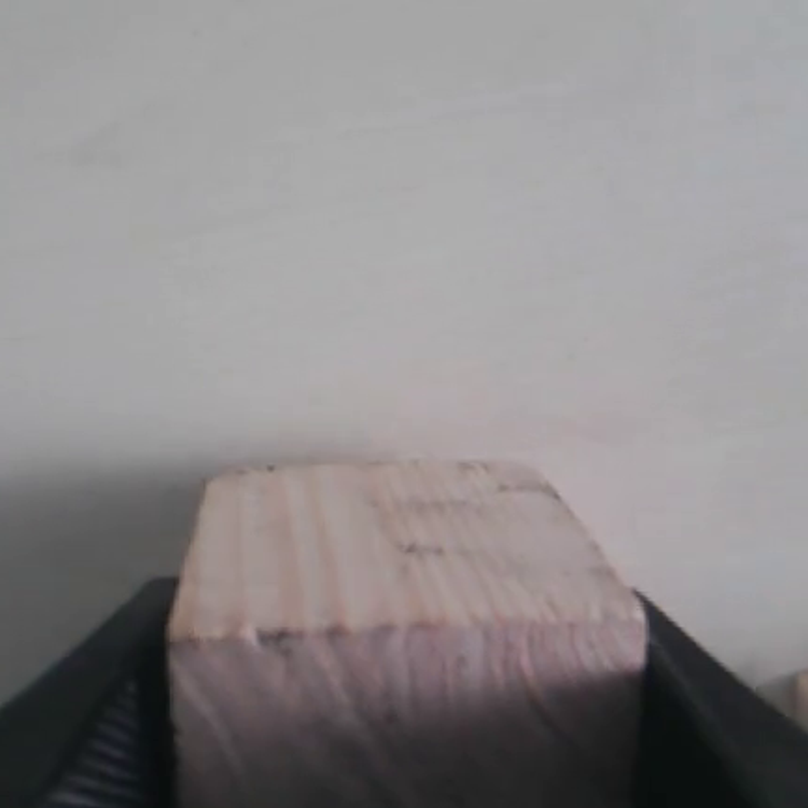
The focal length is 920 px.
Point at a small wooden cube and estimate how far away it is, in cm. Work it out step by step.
Location: (407, 644)
Edge pixels: (172, 678), (639, 678)
Span in pixels = 639 - 172 = 467 px
Physical span ~ 4.6 cm
Depth = focal length * physical span / span in pixels = 920 * 4.6 / 467 = 9.1 cm
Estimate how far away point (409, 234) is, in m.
0.151
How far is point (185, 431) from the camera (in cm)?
15.7
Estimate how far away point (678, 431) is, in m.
0.165
